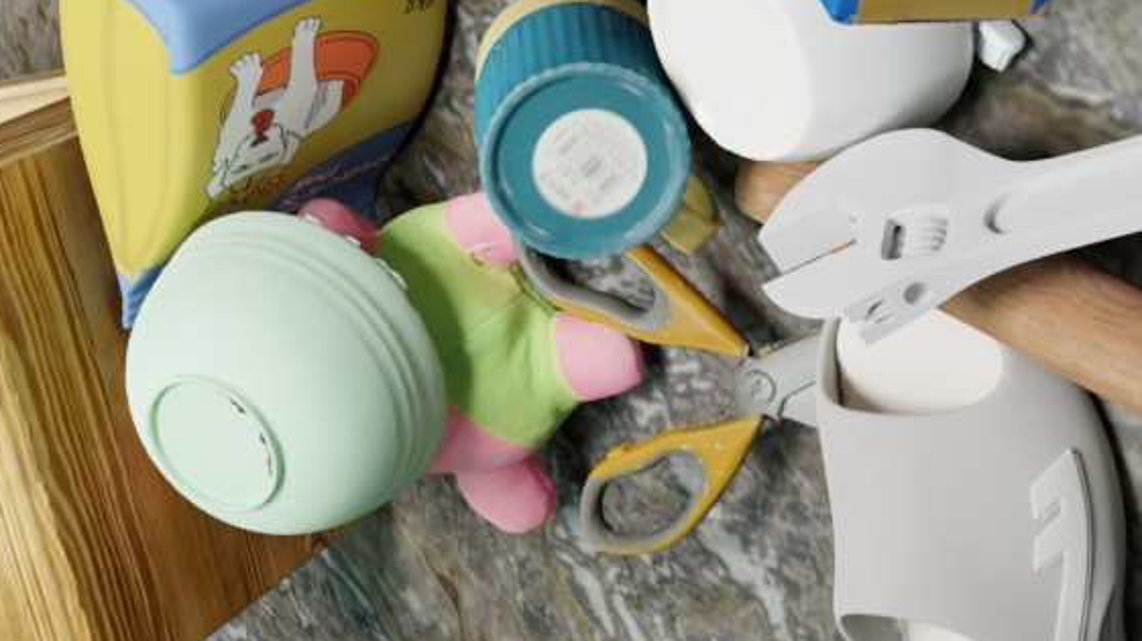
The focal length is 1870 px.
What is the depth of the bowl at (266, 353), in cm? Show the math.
Edges: (282, 213), (282, 536)
Real span ≈ 14.2 cm
Apparent span = 536 − 213 = 323 px
Depth = focal length × real span / apparent span = 1870 × 14.2 / 323 = 82.2 cm
